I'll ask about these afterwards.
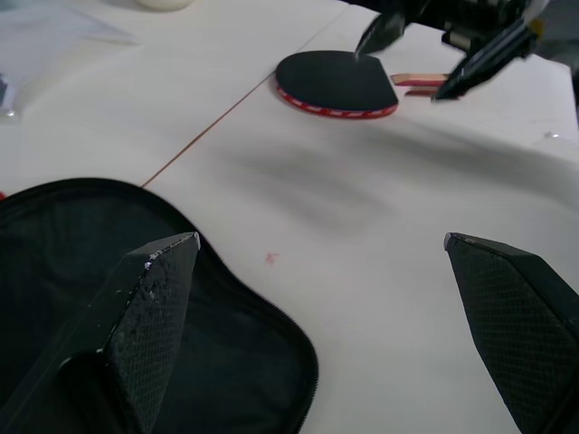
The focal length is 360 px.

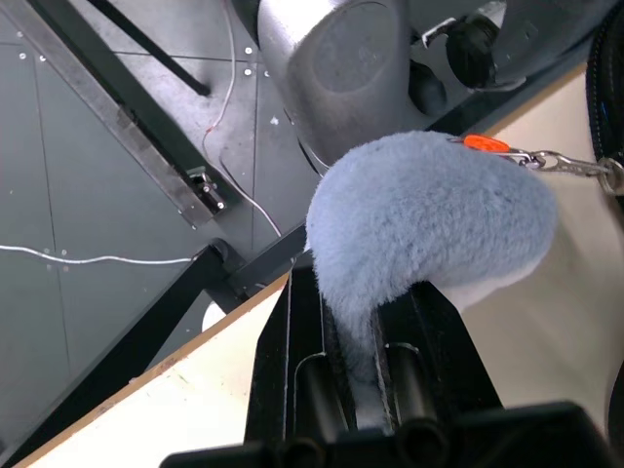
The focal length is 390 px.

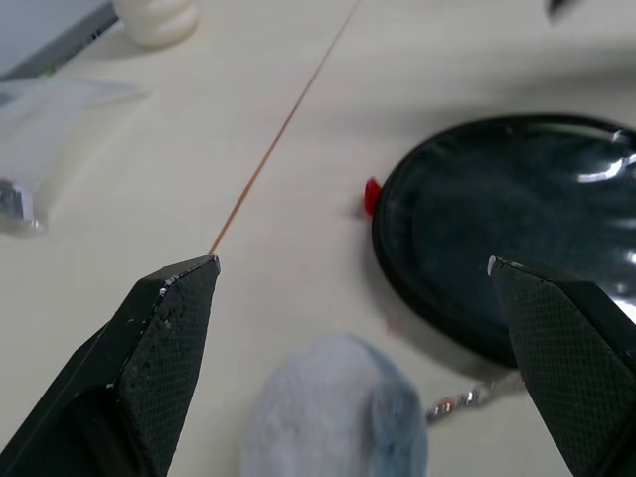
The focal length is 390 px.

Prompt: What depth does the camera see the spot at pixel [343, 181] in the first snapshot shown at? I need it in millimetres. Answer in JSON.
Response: {"value_mm": 330}

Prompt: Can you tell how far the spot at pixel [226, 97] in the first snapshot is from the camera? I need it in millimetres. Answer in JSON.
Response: {"value_mm": 410}

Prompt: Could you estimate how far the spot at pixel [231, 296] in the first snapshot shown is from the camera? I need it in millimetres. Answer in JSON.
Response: {"value_mm": 239}

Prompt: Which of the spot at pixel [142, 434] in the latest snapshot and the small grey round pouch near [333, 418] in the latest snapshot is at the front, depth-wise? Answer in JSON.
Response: {"value": "spot at pixel [142, 434] in the latest snapshot"}

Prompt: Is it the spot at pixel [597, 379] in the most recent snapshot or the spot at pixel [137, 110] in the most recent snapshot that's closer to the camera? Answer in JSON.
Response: {"value": "spot at pixel [597, 379] in the most recent snapshot"}

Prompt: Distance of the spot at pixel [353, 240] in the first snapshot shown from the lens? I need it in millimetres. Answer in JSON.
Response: {"value_mm": 285}

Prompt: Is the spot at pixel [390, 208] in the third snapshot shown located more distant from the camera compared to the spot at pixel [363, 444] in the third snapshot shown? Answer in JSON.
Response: {"value": true}

